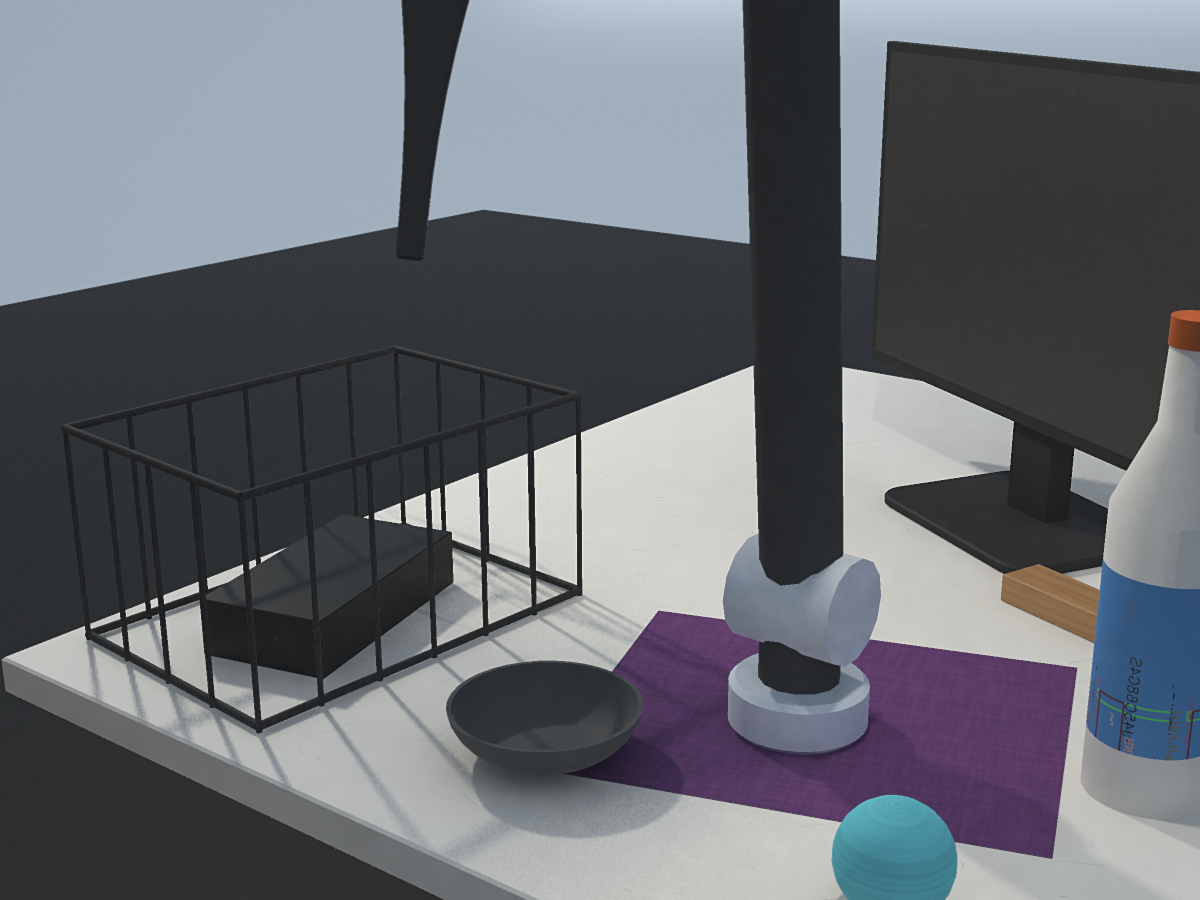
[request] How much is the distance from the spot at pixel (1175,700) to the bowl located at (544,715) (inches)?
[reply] 15.8 in
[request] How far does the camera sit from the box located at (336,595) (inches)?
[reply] 45.4 in
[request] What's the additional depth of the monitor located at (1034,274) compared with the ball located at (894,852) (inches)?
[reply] 21.0 in
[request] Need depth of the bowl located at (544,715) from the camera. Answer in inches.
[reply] 41.6 in
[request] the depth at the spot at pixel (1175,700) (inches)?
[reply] 36.1 in
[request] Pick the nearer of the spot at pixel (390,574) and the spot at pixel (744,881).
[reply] the spot at pixel (744,881)
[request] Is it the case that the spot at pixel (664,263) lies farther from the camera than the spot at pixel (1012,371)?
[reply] yes
